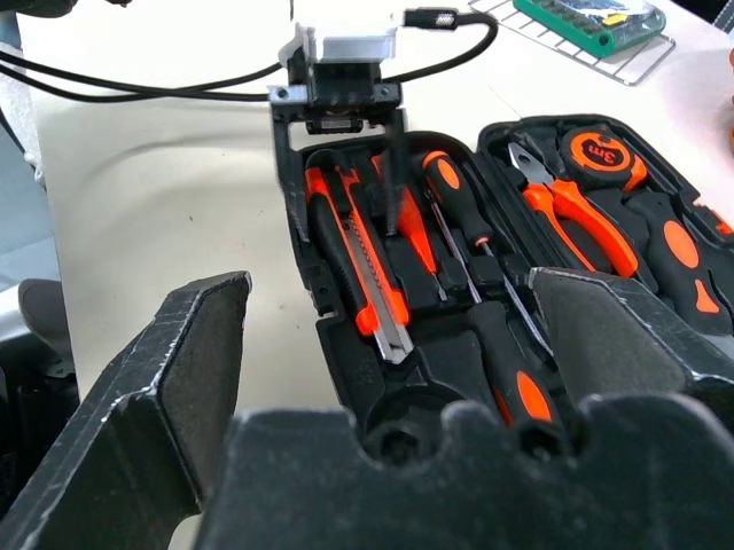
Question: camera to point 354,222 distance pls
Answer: 27.8 cm

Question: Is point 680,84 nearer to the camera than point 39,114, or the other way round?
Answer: point 39,114

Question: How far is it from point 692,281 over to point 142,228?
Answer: 34.4 cm

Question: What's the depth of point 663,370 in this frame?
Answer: 6.0 cm

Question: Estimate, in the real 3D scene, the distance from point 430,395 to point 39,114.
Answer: 36.7 cm

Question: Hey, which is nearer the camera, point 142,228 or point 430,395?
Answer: point 430,395

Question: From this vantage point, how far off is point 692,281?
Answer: 26.9 cm

